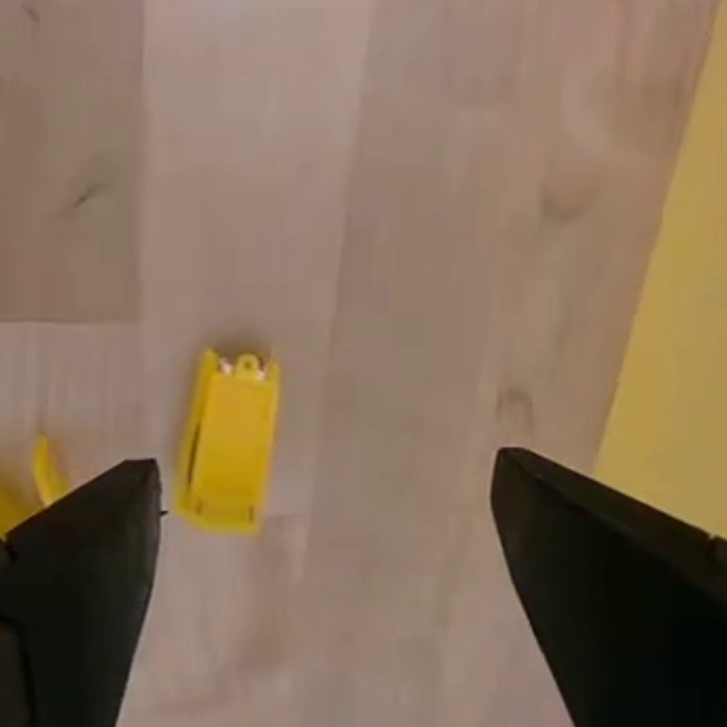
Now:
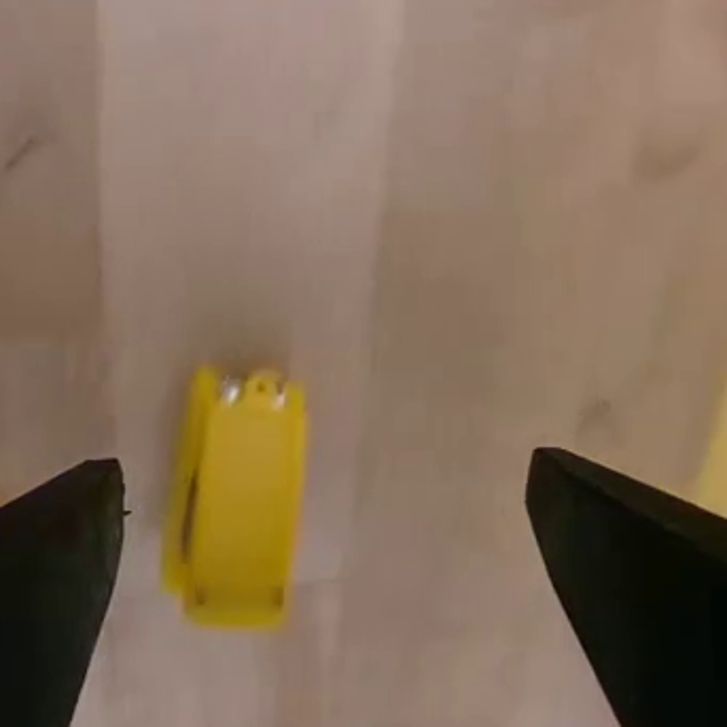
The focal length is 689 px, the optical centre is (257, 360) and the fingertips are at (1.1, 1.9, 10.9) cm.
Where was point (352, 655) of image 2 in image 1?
[315, 577]
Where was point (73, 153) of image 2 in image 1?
[123, 196]
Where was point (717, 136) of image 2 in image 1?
[602, 193]
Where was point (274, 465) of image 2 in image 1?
[255, 420]
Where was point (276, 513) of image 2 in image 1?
[256, 455]
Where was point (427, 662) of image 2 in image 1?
[375, 583]
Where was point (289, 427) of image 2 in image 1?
[267, 395]
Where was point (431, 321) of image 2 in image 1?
[379, 322]
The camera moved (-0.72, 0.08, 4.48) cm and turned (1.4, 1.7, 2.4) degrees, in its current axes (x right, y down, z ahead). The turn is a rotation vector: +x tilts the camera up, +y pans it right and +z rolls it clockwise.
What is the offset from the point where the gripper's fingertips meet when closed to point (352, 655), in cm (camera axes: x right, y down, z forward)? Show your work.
In image 1: (315, 577)
Lens distortion: small
With the camera's turn undone = (315, 577) rotated by (-1.4, -1.7, -2.4) degrees = (304, 593)
Shift in y = 593 − 655 = -62 px
Pixels from centre = 593 − 360 = 233 px
Depth = (focal length × move down − pixels from centre × move ahead) ÷ shift = (689 × 0.08 − 233 × 4.48) ÷ (-62) = (55.12 − 1043.84) ÷ (-62) = -988.72 ÷ (-62) = 15.9 cm
Right of the camera = (x − centre x) × depth ÷ focal length = (352 − 257) × 15.9 ÷ 689 = 2.2 cm
Down from the camera = (y − centre y) × depth ÷ focal length = (655 − 360) × 15.9 ÷ 689 = 6.8 cm
From the fingertips = (right, down, depth) − fingertips = (2.2, 6.8, 15.9) − (1.1, 1.9, 10.9) = (1.1, 4.9, 5.0) cm
Between the fingers? no
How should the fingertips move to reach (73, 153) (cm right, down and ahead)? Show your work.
In image 1: (123, 196)
Lens distortion: small
With the camera's turn undone = (123, 196) rotated by (-1.4, -1.7, -2.4) degrees = (96, 219)
Shift in y = 219 − 153 = 66 px
Pixels from centre = 219 − 360 = -141 px
Depth = (focal length × move down − pixels from centre × move ahead) ÷ shift = (689 × 0.08 − (-141) × 4.48) ÷ 66 = (55.12 − (-631.68)) ÷ 66 = 686.8 ÷ 66 = 10.4 cm
Right of the camera = (x − centre x) × depth ÷ focal length = (73 − 257) × 10.4 ÷ 689 = -2.8 cm
Down from the camera = (y − centre y) × depth ÷ focal length = (153 − 360) × 10.4 ÷ 689 = -3.1 cm
From the fingertips = (right, down, depth) − fingertips = (-2.8, -3.1, 10.4) − (1.1, 1.9, 10.9) = (-3.9, -5.0, -0.5) cm
Between the fingers? no
